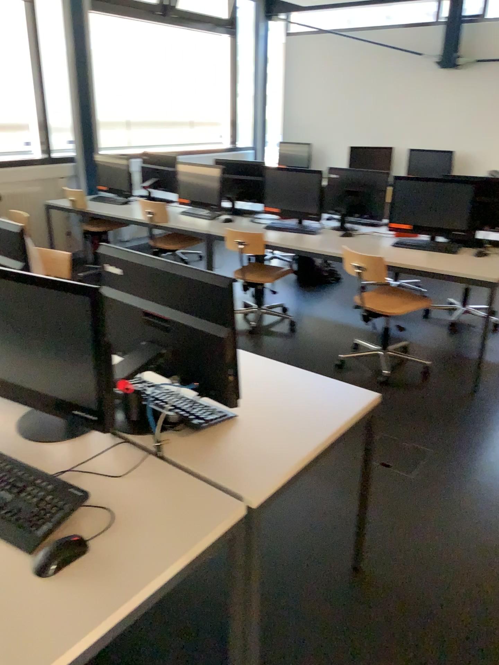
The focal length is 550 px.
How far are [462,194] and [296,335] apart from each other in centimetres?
153

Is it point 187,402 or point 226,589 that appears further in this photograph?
point 226,589

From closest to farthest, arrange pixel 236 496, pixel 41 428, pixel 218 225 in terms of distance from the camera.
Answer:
pixel 236 496
pixel 41 428
pixel 218 225

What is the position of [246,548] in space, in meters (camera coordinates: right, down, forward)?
(0.00, 0.57, 1.41)

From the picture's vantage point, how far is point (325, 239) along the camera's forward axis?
408 centimetres

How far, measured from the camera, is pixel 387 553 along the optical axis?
7.07ft

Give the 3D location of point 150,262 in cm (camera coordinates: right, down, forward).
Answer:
(-29, -18, 162)

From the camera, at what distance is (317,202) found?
4.58m

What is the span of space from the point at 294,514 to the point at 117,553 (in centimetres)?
131

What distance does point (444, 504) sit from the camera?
2.43 meters

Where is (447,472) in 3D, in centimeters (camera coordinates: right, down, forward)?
(95, 71, 264)

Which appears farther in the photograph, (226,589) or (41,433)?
(226,589)

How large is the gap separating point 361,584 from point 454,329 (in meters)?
2.55

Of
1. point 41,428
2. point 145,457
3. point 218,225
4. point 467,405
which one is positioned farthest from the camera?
point 218,225

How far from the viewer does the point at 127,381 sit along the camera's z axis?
157cm

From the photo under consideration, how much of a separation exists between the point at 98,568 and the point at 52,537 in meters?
0.13

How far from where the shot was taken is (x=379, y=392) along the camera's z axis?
3455 mm

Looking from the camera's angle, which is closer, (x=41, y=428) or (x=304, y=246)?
(x=41, y=428)

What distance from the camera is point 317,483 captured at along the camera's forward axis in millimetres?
2561

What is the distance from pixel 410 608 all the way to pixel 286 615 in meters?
0.44

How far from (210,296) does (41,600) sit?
0.80 meters

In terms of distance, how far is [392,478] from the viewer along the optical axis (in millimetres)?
2607

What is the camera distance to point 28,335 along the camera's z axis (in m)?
1.52
